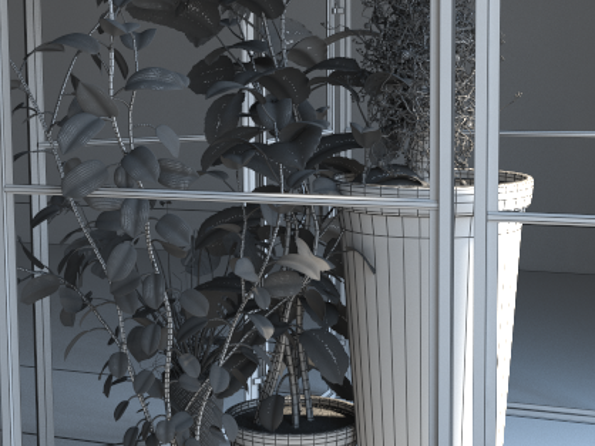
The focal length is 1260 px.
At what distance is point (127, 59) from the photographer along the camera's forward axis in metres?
9.46

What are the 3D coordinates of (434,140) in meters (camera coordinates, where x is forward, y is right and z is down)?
(2.61, 0.28, -0.17)

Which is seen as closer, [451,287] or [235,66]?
[451,287]

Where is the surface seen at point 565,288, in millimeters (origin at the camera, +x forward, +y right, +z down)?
(7863, 1662, 405)

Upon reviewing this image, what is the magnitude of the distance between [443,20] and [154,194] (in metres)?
0.77

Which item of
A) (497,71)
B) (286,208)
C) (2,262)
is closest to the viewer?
(497,71)

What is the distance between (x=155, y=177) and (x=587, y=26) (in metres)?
5.92

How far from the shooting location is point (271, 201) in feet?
9.05

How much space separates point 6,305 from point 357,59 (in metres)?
6.00

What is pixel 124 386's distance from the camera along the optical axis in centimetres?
559

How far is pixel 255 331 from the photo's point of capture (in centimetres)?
369

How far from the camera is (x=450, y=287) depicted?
2624mm

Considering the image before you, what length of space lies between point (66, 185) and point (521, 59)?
5.91 metres

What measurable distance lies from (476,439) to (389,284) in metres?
0.86

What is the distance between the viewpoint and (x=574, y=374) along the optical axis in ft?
18.9

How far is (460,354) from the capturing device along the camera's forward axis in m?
3.46

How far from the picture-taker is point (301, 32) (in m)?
4.26

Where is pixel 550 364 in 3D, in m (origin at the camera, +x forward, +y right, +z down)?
(5.95, 1.18, 0.66)

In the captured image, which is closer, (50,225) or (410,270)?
(410,270)

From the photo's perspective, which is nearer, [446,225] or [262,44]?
[446,225]

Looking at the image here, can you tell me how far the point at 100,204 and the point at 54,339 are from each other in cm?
362

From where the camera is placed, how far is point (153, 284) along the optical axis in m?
3.21

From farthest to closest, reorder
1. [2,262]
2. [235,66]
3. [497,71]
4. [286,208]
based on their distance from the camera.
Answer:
[235,66], [286,208], [2,262], [497,71]
